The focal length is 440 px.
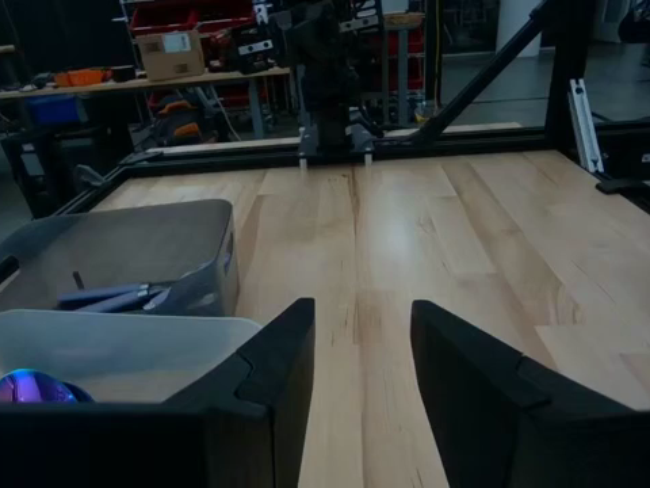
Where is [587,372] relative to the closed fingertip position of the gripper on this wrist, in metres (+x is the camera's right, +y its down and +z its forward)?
(0.172, 0.069, 0.192)

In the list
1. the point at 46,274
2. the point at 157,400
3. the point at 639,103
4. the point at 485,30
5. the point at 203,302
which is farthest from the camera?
the point at 485,30

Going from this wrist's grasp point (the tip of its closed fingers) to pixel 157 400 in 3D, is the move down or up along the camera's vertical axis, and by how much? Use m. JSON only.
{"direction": "down", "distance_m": 0.091}

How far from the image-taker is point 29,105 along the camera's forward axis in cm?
287.0

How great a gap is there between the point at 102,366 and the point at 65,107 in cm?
314.4

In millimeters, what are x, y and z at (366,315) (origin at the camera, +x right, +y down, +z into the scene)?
(36, 61, 378)

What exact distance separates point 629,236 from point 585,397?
489 millimetres

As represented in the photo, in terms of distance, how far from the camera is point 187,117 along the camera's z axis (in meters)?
2.80

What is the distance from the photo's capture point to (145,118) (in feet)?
10.59

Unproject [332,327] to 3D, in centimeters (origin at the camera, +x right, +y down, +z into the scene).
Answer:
(0.6, 7.0, 36.9)

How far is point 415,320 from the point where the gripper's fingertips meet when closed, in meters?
0.01

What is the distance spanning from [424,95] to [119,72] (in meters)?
2.30

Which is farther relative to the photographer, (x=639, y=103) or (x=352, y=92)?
(x=639, y=103)

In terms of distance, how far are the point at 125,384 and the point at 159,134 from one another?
8.615 ft

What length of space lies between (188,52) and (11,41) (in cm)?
223.3

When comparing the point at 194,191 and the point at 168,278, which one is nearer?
the point at 168,278

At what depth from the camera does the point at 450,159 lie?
71.8 centimetres

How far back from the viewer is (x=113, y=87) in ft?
8.64

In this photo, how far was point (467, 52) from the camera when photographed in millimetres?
4872

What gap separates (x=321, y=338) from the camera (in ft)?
1.18

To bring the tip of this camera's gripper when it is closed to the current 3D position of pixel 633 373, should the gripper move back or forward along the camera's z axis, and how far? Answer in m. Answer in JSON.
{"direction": "forward", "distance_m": 0.187}

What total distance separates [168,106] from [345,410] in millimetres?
2938

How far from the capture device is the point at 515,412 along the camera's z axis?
60 millimetres

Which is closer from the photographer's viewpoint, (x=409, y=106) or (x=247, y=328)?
(x=247, y=328)

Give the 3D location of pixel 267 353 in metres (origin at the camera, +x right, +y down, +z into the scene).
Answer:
(-0.010, 0.019, 0.075)

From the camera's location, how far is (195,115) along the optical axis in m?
2.82

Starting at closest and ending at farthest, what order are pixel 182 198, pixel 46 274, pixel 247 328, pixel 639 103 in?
pixel 247 328 → pixel 46 274 → pixel 182 198 → pixel 639 103
